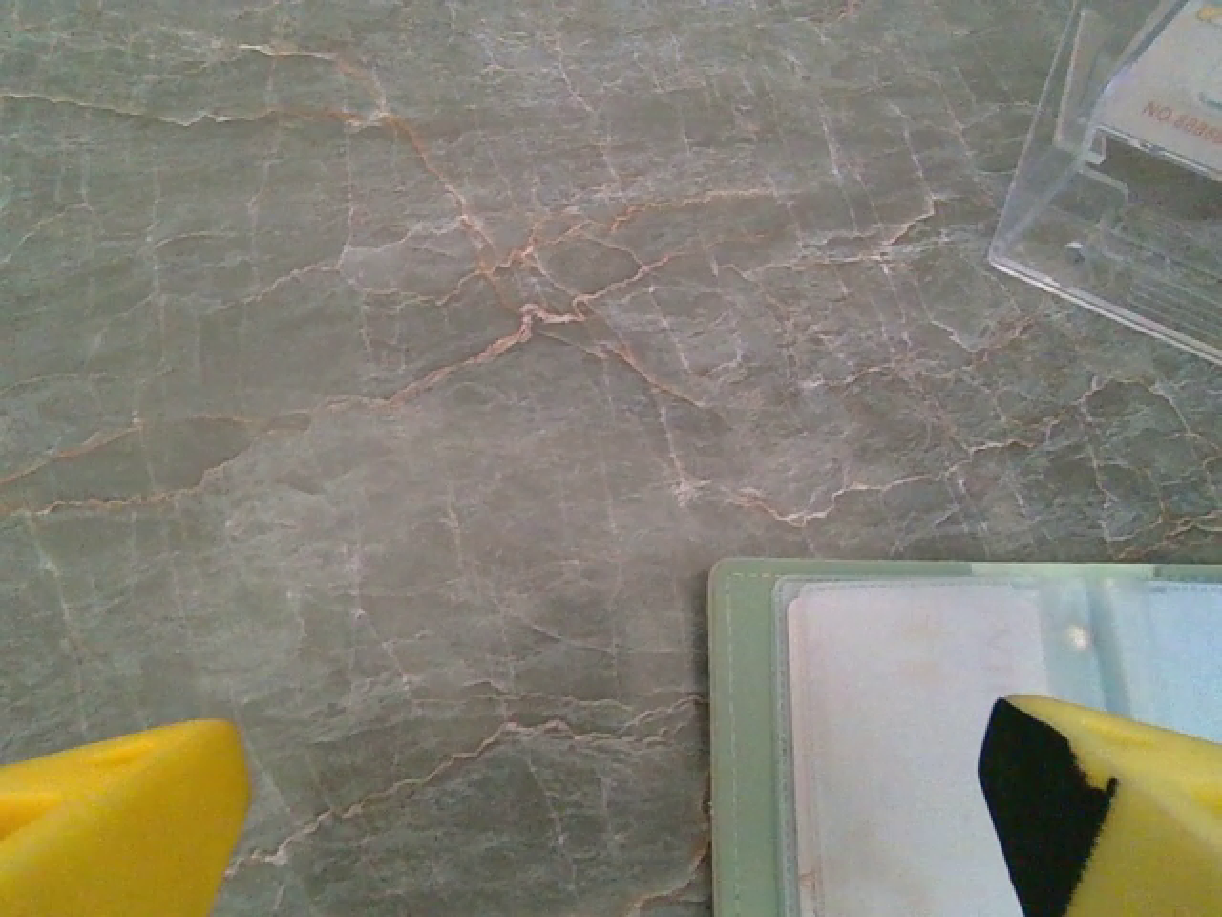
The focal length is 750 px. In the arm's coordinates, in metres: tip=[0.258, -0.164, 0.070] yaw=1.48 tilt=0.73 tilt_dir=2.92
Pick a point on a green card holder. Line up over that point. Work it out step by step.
Green card holder: pixel (953, 747)
Where the gripper would land: (582, 713)
Gap right in the picture ≈ 0.074 m
Gap up in the picture ≈ -0.007 m
Picture right, in the arm's axes = (cos(yaw), sin(yaw)) = (cos(1.48), sin(1.48)) = (0.091, 0.996)
Picture up, in the arm's axes = (-sin(yaw), cos(yaw)) = (-0.996, 0.091)
Move = gap right * picture right + gap up * picture up = 0.074 * (0.091, 0.996) + (-0.007) * (-0.996, 0.091) = (0.014, 0.073) m
Target = tip + move = (0.258, -0.164) + (0.014, 0.073) = (0.272, -0.091) m
Distance to move = sqrt(0.014^2 + 0.073^2) = 0.074 m
Lined up already (within 0.02 m)? 0.074 >= 0.02, so no
